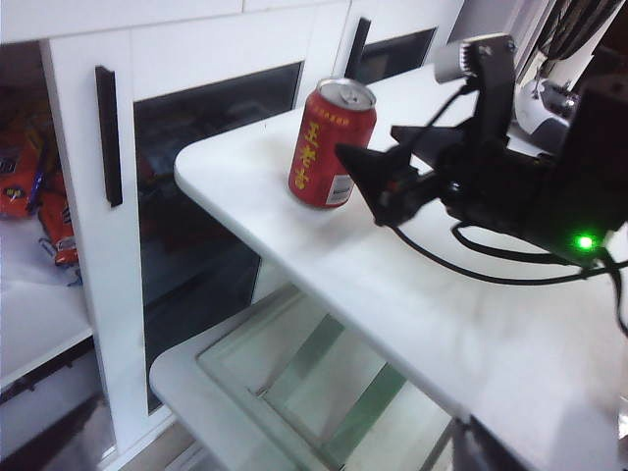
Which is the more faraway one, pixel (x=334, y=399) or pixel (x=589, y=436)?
Pixel (x=334, y=399).

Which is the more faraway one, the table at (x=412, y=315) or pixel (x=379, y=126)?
Pixel (x=379, y=126).

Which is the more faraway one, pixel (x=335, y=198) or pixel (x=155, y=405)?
Pixel (x=155, y=405).

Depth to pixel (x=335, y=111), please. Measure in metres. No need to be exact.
About 0.37 m.

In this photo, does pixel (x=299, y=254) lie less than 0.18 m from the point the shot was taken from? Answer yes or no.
No.

